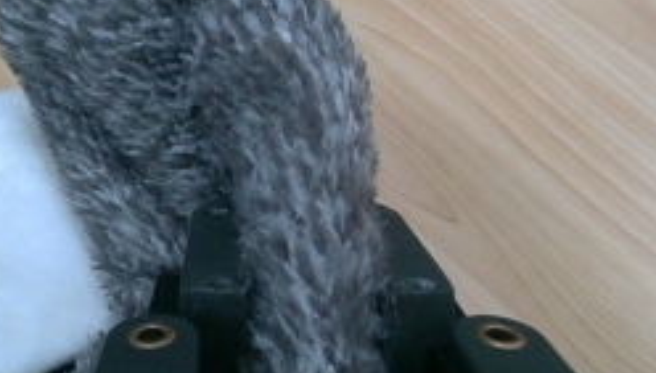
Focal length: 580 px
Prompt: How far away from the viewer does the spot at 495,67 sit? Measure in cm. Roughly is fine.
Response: 29 centimeters or so.

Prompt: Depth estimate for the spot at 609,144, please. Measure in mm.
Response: Around 273 millimeters.

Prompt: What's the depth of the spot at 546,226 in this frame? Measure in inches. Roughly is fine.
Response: Approximately 10 inches.

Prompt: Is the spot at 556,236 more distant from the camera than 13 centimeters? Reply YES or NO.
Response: YES.

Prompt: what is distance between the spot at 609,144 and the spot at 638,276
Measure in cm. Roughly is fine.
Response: Approximately 6 centimeters.

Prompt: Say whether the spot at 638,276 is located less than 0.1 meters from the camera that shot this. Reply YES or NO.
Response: NO.

